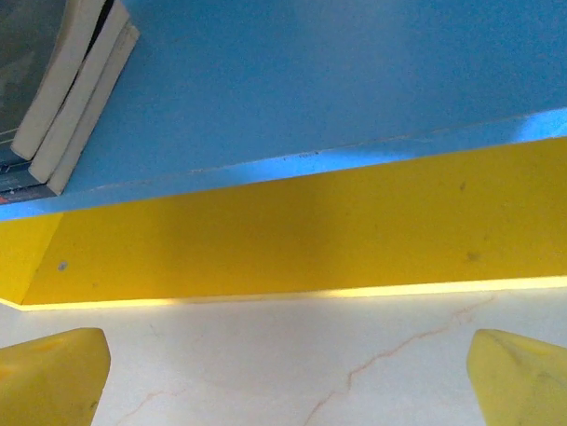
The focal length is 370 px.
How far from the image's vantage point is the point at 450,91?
0.120 metres

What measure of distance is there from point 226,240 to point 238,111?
15.6 cm

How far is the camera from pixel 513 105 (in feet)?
0.363

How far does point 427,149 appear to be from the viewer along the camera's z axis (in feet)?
0.403

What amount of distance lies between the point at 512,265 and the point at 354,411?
126 millimetres

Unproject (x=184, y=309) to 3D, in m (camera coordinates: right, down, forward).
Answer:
(-0.076, 0.075, 0.280)

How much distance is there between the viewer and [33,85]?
0.165 m

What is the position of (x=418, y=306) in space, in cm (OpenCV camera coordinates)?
(8.4, 5.8, 22.7)

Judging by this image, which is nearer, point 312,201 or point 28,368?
point 28,368

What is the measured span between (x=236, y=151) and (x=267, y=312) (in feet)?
0.496

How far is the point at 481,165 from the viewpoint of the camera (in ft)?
0.831

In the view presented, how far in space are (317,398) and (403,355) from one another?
5.7cm

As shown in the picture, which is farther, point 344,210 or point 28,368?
point 344,210

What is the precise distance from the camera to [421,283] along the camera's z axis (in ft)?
0.740

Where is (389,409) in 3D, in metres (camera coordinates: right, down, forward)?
(0.059, 0.110, 0.201)

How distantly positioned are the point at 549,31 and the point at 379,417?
19.4 cm

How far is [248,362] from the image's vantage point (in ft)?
0.794

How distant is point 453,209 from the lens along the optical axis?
0.795 ft

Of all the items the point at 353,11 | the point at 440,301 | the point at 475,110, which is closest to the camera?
the point at 475,110

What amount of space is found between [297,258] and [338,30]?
152 mm

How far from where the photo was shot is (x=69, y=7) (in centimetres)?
18.3

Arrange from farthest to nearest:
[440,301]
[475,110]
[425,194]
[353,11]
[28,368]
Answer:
[425,194]
[440,301]
[353,11]
[475,110]
[28,368]

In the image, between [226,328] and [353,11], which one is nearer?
[353,11]
